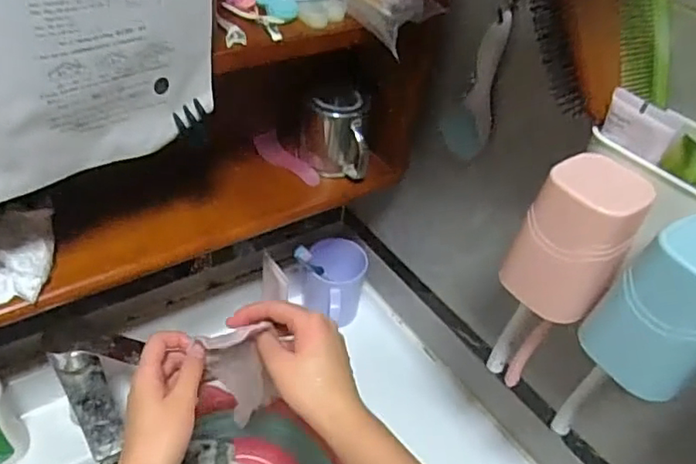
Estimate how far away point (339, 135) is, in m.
0.59
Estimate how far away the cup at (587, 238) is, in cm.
38.1
